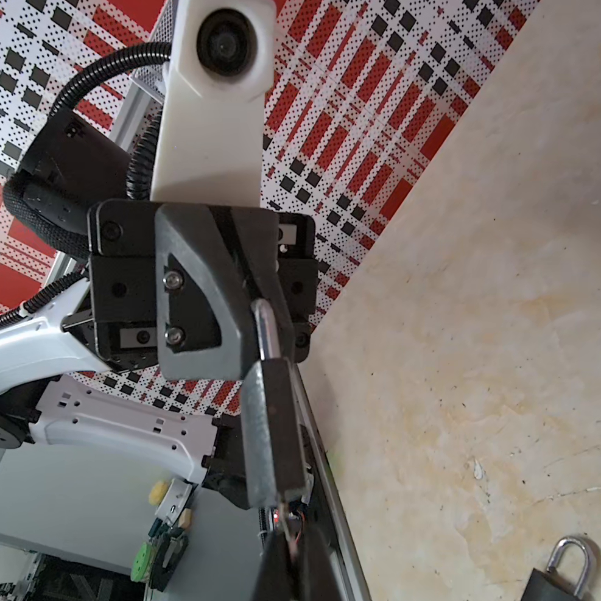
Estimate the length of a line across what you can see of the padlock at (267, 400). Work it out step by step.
Physical size: about 4.9 cm
Edges: (255, 300), (280, 504)
Size in pixels = sqrt((280 - 255)^2 + (504 - 300)^2) = 206 px
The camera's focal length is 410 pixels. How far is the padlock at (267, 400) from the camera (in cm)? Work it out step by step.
Distance = focal length * physical size / size in pixels = 410 * 4.9 / 206 = 9.8 cm
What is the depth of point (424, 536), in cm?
37.1
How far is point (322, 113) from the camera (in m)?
0.664
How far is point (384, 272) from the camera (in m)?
0.626
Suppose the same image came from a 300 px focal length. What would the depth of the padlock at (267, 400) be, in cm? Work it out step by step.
Distance = focal length * physical size / size in pixels = 300 * 4.9 / 206 = 7.1 cm
